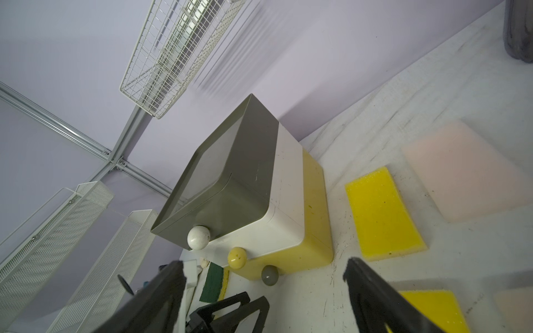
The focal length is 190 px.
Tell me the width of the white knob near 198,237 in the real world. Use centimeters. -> To grasp the white knob near 198,237, the gripper must open about 2.7 cm.
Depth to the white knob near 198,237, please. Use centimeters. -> The white knob near 198,237 sits 22.8 cm from the camera.
